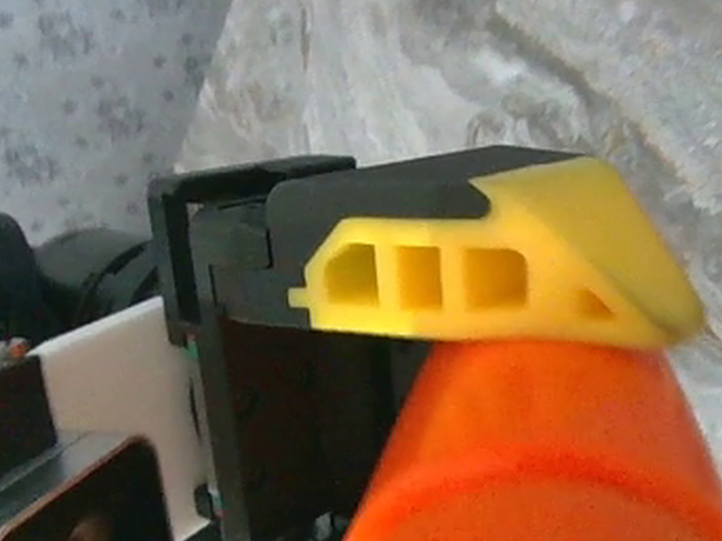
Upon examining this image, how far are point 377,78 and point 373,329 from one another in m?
0.421

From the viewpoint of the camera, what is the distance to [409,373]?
17.9 centimetres

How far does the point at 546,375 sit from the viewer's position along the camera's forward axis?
0.111 m

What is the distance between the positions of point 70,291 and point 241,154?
0.443 metres

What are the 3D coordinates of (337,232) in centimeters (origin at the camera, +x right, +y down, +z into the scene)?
(-0.4, -0.6, 13.6)

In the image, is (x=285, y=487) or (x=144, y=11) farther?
(x=144, y=11)

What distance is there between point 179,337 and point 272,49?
497mm

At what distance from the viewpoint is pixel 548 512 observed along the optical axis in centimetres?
8.1

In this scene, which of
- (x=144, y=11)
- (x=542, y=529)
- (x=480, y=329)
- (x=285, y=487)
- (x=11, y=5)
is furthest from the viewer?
(x=144, y=11)

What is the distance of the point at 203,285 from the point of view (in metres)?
0.154

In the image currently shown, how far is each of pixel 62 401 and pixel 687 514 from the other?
0.365 ft

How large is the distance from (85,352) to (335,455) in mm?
56

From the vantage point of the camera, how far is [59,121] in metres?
0.724

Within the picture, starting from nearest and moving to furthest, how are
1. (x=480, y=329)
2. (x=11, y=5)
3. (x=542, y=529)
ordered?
(x=542, y=529)
(x=480, y=329)
(x=11, y=5)

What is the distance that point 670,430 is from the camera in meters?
0.101

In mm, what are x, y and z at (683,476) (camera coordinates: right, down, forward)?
(36, 23, 88)

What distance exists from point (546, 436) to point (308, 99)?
52.1 centimetres

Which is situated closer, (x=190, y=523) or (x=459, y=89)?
(x=190, y=523)

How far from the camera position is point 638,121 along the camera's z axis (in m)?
0.389

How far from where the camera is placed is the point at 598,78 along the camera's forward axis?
40.8cm

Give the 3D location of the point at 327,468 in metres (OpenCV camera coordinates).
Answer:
(-0.007, 0.043, 0.177)

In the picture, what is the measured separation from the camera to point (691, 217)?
0.364 metres

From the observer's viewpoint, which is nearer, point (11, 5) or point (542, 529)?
point (542, 529)
